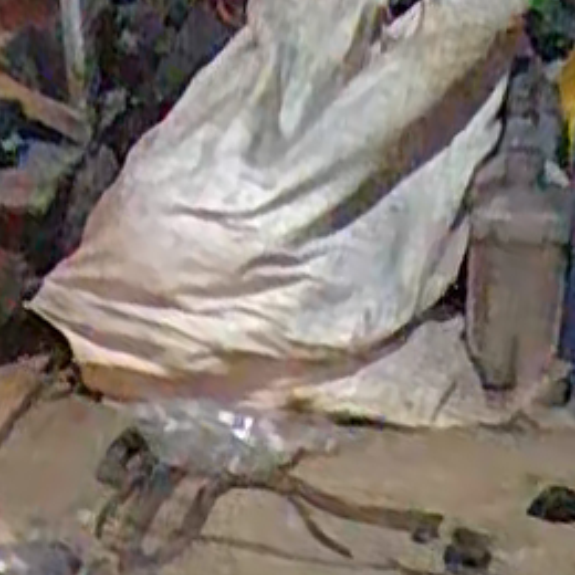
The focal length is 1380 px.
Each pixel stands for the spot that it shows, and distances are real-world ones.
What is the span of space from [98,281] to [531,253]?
0.468 meters

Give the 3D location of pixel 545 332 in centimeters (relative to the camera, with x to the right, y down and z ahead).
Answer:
(27.8, 4.9, 148.8)

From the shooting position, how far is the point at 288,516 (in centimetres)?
135.2

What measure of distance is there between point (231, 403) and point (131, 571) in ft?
0.950

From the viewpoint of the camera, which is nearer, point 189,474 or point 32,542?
point 32,542

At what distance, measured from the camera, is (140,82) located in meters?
1.603

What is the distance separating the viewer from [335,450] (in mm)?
1429

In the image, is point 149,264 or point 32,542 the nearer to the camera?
point 32,542

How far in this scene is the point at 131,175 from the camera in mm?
1480

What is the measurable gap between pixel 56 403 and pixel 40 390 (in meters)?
0.022

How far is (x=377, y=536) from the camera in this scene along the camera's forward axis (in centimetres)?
131.7

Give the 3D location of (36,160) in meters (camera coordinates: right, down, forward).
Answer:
(-0.279, -0.140, 1.559)

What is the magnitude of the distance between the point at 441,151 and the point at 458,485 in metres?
0.353

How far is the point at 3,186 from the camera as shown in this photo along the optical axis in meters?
1.556

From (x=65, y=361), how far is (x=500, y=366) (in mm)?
476

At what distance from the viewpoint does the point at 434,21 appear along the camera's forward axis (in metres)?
1.456

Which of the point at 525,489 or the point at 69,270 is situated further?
the point at 69,270

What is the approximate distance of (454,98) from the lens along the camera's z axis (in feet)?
4.795

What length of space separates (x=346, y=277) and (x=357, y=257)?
25 mm

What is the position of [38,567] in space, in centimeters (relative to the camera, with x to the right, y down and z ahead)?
(-22.6, 25.4, 124.5)

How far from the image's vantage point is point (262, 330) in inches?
55.91
